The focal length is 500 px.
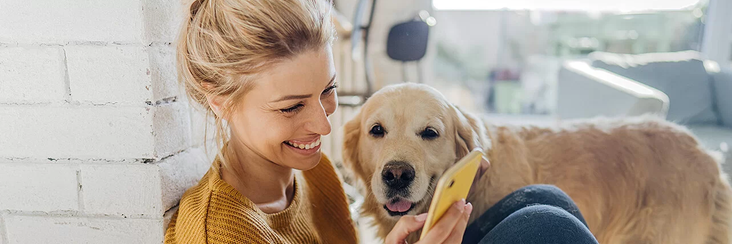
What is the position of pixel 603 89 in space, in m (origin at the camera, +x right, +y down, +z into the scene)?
(1.26, -0.17, 2.70)

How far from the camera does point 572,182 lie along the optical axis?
1.55 metres

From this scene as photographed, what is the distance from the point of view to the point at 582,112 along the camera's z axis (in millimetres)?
2907

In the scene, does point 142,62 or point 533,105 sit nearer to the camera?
point 142,62

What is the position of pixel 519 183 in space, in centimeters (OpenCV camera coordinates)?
(45, 18, 147)

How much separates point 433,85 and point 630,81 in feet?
6.15

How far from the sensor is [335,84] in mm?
981

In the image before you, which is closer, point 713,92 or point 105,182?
point 105,182

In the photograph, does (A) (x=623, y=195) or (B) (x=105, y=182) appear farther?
(A) (x=623, y=195)

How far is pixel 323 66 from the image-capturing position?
0.89m

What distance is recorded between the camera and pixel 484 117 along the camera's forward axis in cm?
156

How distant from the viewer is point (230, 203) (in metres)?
0.81

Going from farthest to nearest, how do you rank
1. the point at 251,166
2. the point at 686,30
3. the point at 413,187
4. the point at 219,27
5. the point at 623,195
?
the point at 686,30 → the point at 623,195 → the point at 413,187 → the point at 251,166 → the point at 219,27

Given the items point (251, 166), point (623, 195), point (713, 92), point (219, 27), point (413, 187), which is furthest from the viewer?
point (713, 92)

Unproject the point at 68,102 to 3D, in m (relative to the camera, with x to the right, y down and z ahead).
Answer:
(-0.52, -0.03, 0.88)

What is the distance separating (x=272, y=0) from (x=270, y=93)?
0.50 feet

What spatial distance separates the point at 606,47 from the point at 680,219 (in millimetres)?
3430

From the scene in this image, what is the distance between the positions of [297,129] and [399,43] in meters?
1.41

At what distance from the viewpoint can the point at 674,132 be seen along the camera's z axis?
1607 millimetres

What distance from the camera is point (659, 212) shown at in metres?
1.56

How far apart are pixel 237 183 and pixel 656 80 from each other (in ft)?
10.6

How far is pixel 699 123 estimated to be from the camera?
3305mm

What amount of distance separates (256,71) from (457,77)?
13.1 ft
